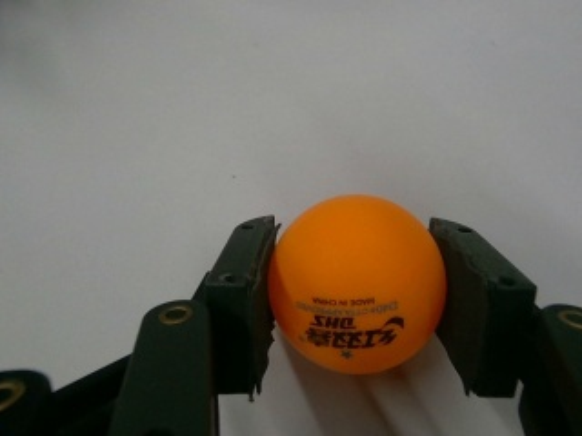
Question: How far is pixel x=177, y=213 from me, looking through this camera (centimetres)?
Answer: Maybe 13.6 centimetres.

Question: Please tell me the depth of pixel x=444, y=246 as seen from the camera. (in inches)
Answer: Estimated at 3.2 inches.

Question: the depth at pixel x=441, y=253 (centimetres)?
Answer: Around 8.3 centimetres.

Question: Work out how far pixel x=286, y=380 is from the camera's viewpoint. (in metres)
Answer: Estimated at 0.105 metres.

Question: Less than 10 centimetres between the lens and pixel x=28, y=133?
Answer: no

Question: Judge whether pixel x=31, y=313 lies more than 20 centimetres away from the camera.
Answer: no

